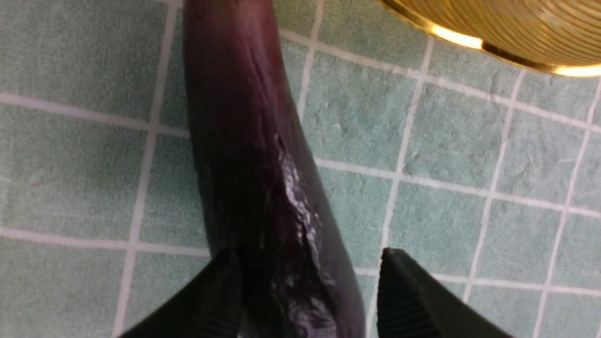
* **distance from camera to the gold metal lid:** 15 centimeters.
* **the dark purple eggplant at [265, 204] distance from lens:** 11 centimeters.
